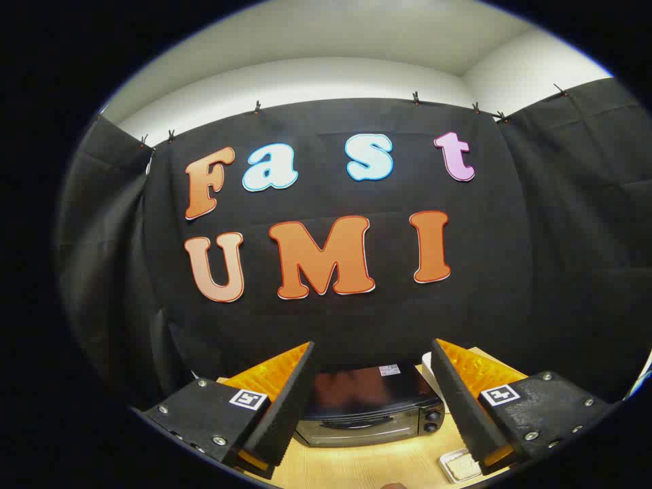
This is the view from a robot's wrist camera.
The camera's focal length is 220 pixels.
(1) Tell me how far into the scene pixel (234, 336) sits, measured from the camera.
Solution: About 752 millimeters
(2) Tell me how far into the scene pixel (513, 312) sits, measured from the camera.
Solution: About 679 millimeters
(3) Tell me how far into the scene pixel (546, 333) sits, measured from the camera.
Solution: About 557 millimeters
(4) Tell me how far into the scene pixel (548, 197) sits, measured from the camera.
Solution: About 570 millimeters
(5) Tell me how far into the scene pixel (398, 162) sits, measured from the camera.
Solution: About 762 millimeters
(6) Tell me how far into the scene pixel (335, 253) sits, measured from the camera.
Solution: About 740 millimeters
